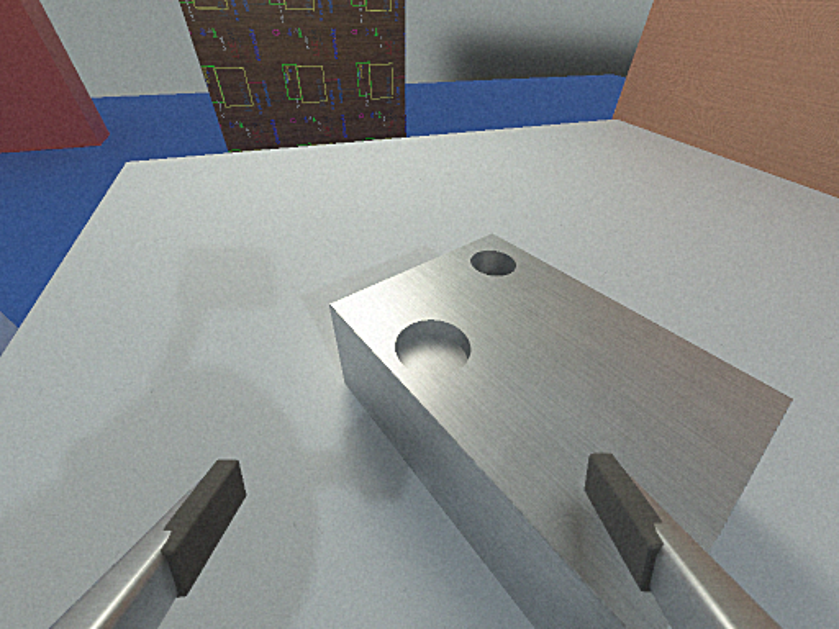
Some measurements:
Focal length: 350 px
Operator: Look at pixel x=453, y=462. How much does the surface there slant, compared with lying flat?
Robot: 90°
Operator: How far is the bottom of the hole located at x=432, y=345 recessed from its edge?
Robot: 1.1 centimeters
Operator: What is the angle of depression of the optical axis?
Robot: 42°
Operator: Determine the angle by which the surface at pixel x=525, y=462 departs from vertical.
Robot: 90°
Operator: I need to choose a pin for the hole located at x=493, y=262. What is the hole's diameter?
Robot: 2.8 centimeters
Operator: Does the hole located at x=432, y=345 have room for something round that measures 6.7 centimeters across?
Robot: No
